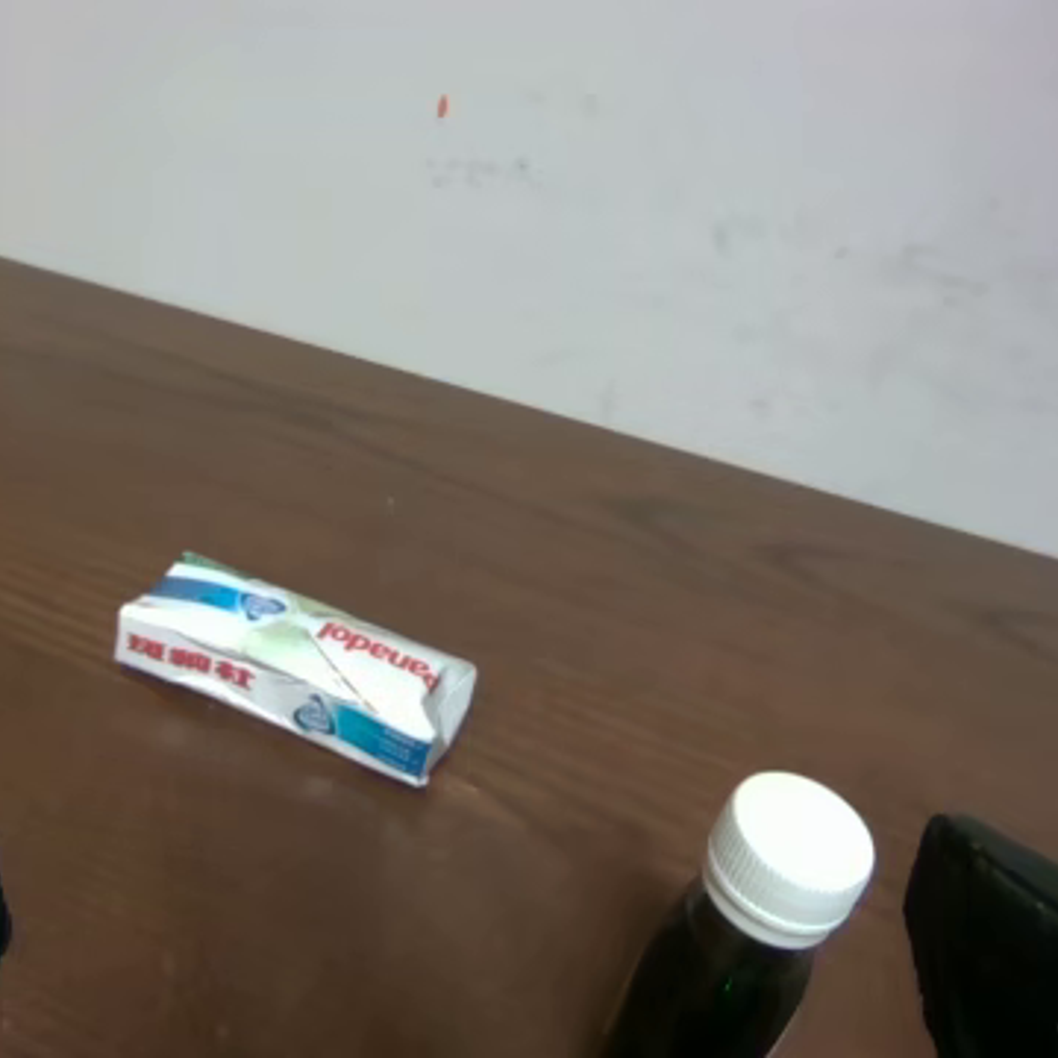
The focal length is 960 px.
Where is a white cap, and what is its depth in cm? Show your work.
Pixel: (789, 847)
Endpoints: (751, 932), (823, 788)
Apparent span = sqrt((823 - 751)^2 + (932 - 788)^2) = 161 px
Real span ≈ 3.3 cm
Depth = focal length * real span / apparent span = 960 * 3.3 / 161 = 19.7 cm
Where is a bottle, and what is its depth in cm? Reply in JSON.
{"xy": [724, 971], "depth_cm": 19.0}
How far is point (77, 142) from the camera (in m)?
0.619
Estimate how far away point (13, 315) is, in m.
0.604
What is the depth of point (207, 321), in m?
0.648
